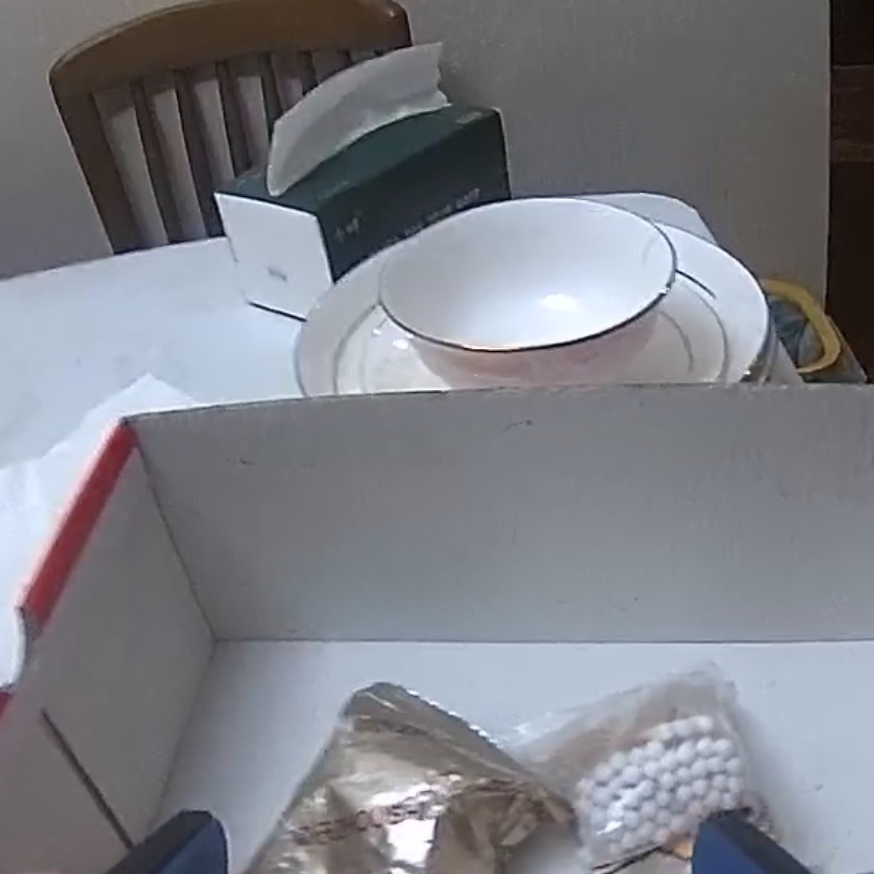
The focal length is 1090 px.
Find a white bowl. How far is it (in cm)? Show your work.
Location: (516, 290)
Edges: (379, 291), (668, 291)
Apparent size = 668 - 379 = 289 px
Real size ≈ 11.2 cm
Depth = focal length × real size / apparent size = 1090 × 11.2 / 289 = 42.2 cm
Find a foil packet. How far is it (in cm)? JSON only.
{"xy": [411, 810], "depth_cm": 29.7}
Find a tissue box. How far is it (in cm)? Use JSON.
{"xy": [418, 170], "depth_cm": 55.5}
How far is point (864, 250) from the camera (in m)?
1.979
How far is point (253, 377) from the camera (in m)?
0.548
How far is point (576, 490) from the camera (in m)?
0.339
